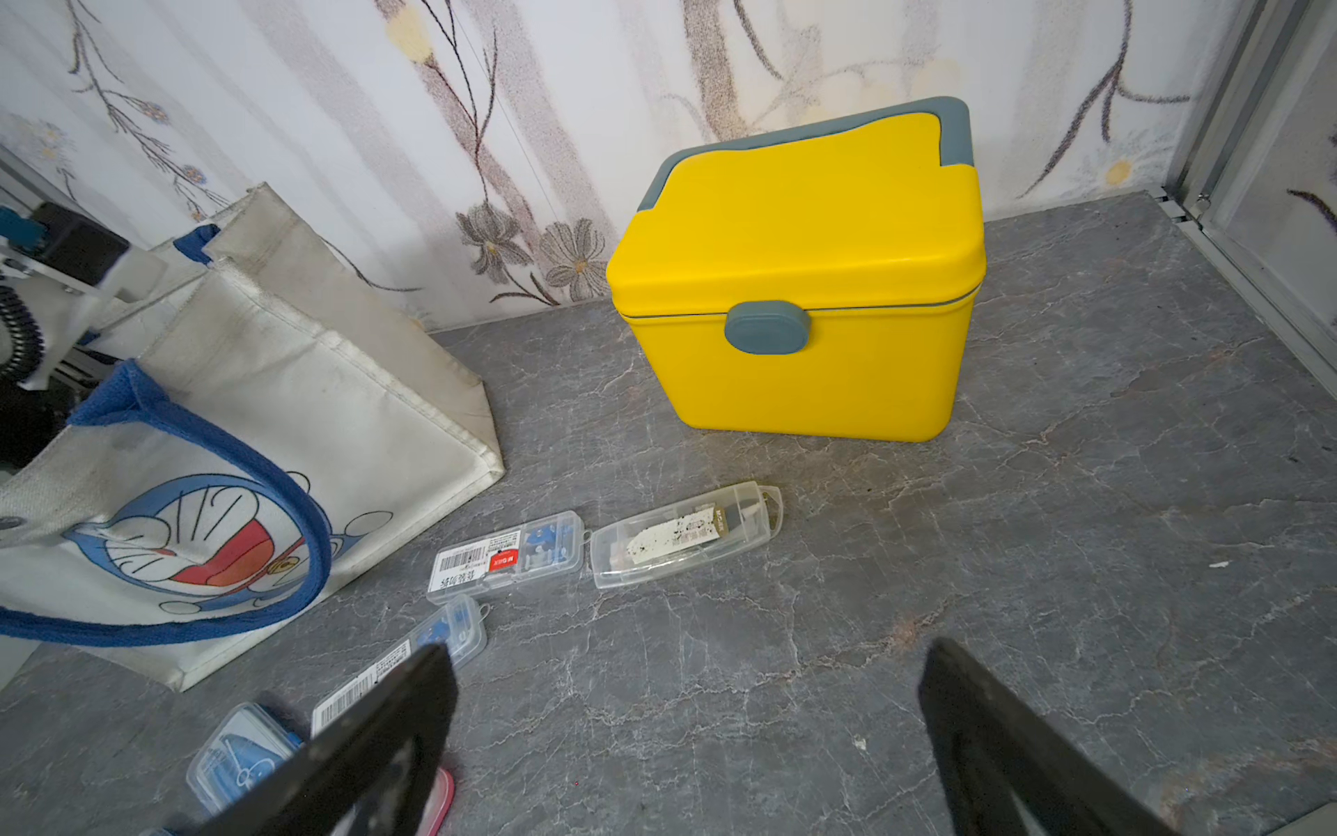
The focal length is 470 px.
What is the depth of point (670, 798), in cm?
25.1
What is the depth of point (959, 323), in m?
0.24
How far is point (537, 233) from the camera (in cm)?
53.9
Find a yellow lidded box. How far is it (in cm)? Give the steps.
Position in the image: (796, 289)
Endpoints: (622, 316), (986, 261)
Size in pixels = sqrt((986 - 622)^2 + (316 - 261)^2) = 368 px
Physical size: about 19.6 cm
Depth = focal length * physical size / size in pixels = 470 * 19.6 / 368 = 25.0 cm
